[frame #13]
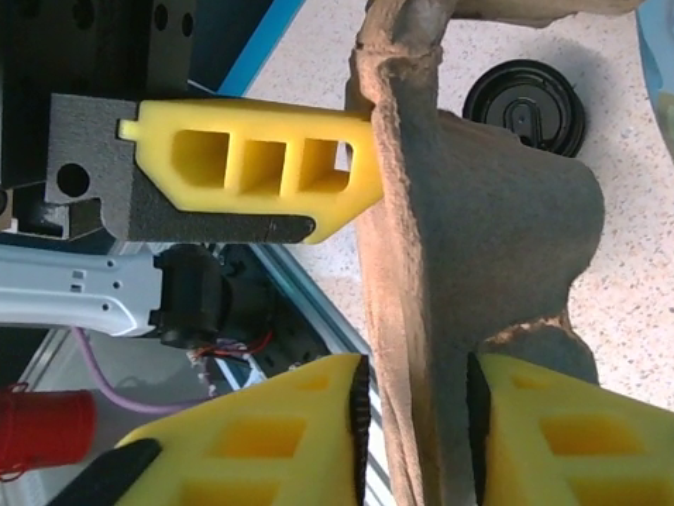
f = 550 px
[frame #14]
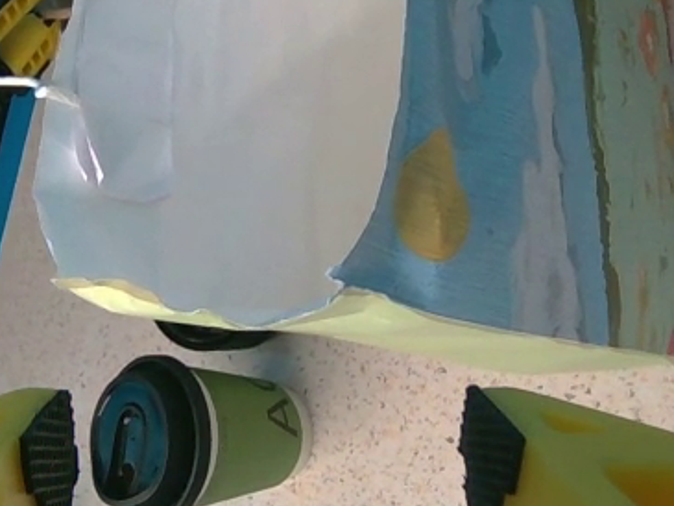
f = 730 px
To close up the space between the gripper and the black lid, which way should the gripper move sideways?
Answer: Left.
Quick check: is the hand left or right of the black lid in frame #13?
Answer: Left.
